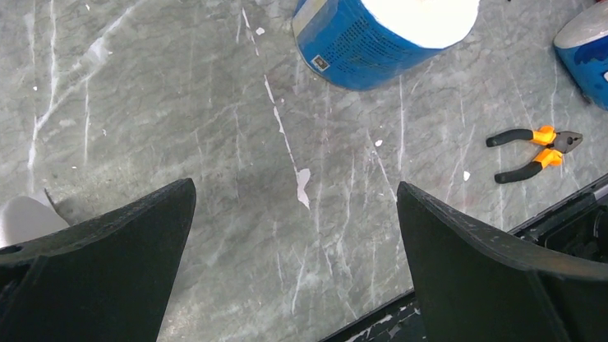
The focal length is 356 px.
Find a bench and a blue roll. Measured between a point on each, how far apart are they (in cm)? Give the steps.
Bench: at (167, 112), depth ≈ 26.1 cm
Blue roll: at (372, 38), depth ≈ 23.2 cm
Offset across the image ≈ 15.3 cm
Depth offset = 26.1 - 23.2 = 2.9 cm
Distance = √(offset across the image² + depth offset²) = √(15.3² + 2.9²) = 15.6 cm
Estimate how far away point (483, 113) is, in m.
0.38
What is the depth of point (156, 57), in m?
0.26
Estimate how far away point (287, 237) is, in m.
0.28
